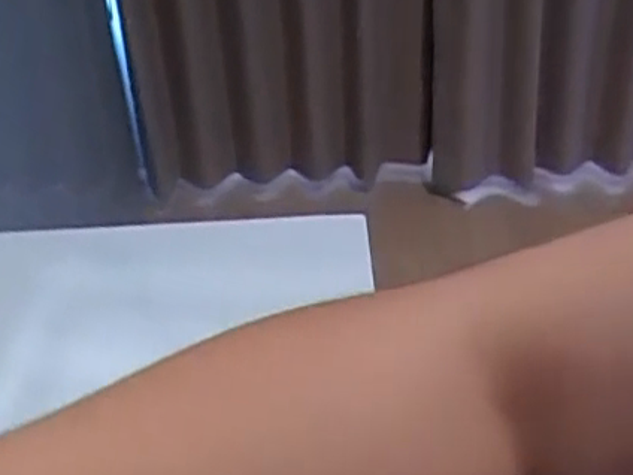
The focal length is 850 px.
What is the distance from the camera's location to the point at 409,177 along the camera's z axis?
86.98 inches

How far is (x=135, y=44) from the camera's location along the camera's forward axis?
190.2 cm

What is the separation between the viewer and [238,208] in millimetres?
2263

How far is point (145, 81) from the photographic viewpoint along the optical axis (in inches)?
79.09

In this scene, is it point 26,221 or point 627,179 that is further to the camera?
point 26,221

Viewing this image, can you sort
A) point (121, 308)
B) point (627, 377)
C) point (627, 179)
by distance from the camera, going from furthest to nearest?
point (627, 179) → point (121, 308) → point (627, 377)

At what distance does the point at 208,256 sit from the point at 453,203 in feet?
5.580

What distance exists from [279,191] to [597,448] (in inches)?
77.73

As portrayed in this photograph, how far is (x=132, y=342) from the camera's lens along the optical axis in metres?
0.447

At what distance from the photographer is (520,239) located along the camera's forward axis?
7.471 ft

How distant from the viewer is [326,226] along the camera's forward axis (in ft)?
1.693

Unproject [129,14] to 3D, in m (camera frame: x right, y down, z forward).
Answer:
(-0.412, -0.491, 1.840)

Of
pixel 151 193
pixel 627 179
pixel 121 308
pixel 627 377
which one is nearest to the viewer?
pixel 627 377

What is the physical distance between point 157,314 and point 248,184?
1.720 m

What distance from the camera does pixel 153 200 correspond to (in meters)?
2.451

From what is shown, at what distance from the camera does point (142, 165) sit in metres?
2.319

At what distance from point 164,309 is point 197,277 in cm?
3.7

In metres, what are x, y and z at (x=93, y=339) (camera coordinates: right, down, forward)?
(-0.119, 0.054, 0.443)

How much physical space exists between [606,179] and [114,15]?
3.986 feet

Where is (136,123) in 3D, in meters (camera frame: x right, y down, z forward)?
(-0.463, -0.294, 2.152)

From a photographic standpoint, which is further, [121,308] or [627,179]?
[627,179]

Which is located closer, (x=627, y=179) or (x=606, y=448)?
(x=606, y=448)

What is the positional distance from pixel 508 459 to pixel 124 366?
23.1 cm
